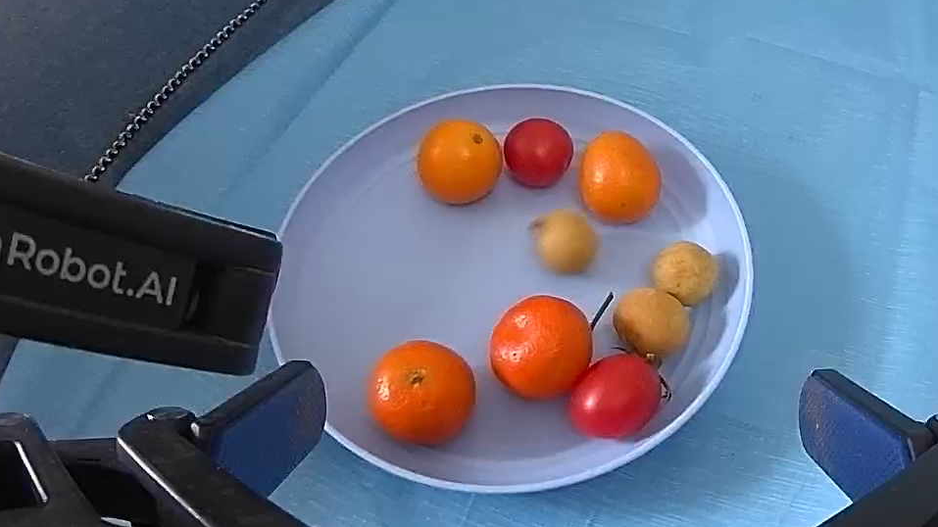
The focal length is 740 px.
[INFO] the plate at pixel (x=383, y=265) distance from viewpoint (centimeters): 30.7
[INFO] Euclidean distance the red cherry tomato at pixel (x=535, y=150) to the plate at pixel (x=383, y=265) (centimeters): 8.4
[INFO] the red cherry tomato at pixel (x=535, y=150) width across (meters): 0.030
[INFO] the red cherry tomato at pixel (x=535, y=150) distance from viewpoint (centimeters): 32.5
